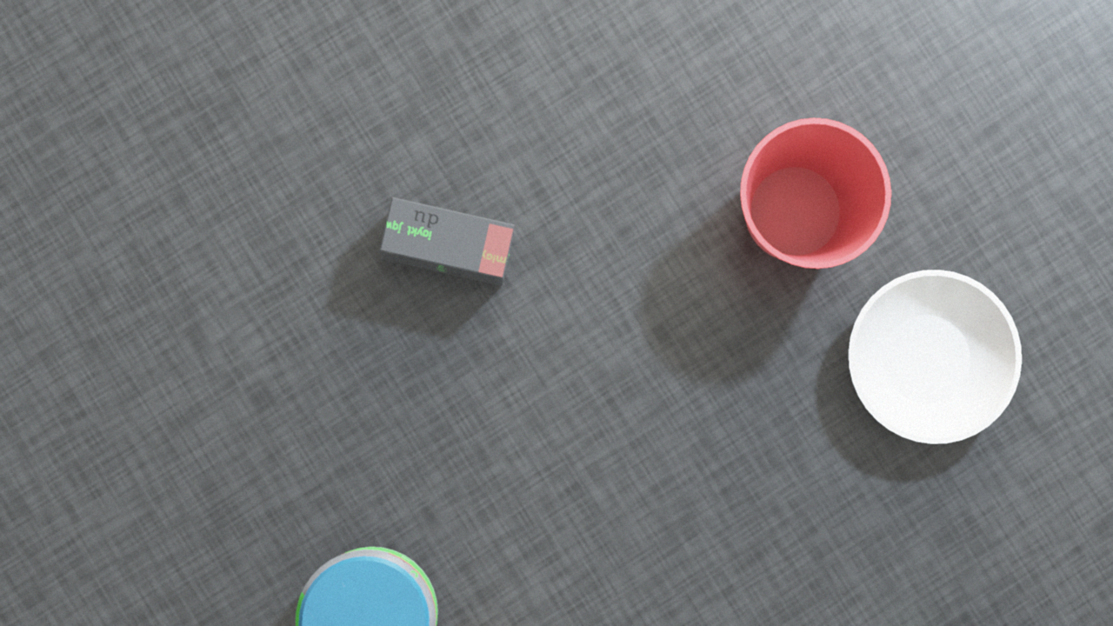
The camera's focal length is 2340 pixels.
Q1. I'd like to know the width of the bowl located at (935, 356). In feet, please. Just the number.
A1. 0.3

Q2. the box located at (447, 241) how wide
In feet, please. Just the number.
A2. 0.1

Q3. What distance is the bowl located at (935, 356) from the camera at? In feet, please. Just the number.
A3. 4.6

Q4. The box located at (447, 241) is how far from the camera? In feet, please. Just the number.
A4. 4.4

